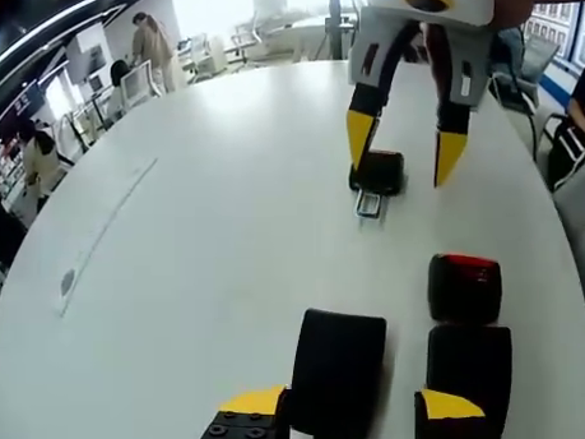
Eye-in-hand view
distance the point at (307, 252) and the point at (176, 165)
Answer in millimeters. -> The vector from the point at (307, 252) to the point at (176, 165) has a length of 265 millimetres.
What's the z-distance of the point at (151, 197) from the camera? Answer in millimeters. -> The point at (151, 197) sits 332 millimetres from the camera.
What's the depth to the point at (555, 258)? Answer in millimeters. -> The scene depth at the point at (555, 258) is 154 millimetres.
